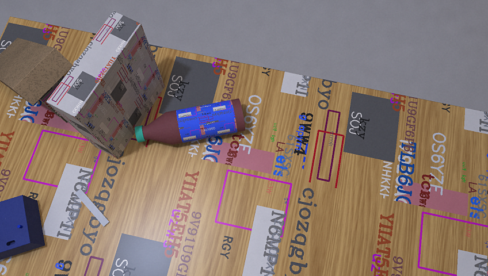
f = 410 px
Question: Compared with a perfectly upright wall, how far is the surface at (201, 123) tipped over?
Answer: 65 deg

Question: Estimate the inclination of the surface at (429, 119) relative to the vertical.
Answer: 90 deg

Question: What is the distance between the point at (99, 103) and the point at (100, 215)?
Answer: 231mm

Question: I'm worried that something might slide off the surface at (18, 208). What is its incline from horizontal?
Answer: 0 deg

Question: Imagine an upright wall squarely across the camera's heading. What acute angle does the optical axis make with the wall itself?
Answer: 19 deg

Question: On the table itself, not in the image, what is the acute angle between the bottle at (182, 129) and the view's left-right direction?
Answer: 12 deg

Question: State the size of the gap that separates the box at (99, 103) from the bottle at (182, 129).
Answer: 8mm

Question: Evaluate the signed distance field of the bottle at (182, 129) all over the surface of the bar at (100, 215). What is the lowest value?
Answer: 134mm

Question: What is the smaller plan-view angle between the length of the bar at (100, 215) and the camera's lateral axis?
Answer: 46 deg

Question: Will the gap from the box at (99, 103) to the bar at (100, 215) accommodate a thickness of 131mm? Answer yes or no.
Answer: No

